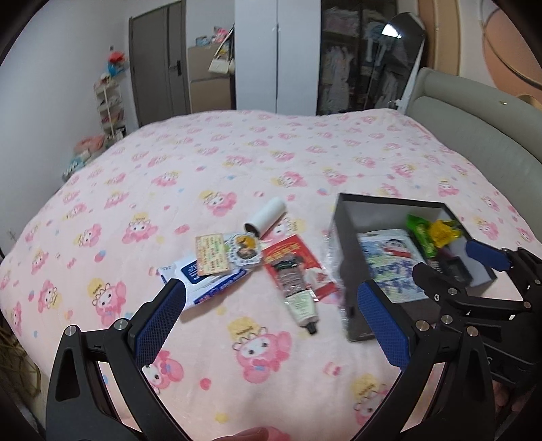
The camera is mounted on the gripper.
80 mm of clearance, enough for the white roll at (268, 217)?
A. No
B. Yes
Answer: B. Yes
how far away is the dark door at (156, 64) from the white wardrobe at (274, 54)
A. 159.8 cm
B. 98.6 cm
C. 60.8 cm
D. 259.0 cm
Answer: A. 159.8 cm
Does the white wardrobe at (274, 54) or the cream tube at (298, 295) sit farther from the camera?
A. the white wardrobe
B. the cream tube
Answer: A. the white wardrobe
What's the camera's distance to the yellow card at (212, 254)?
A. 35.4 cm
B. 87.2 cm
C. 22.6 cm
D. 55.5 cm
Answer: A. 35.4 cm
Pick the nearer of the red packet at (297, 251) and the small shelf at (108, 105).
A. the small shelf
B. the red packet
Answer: B. the red packet
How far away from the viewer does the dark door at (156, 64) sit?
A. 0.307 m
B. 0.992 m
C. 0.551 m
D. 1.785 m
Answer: D. 1.785 m
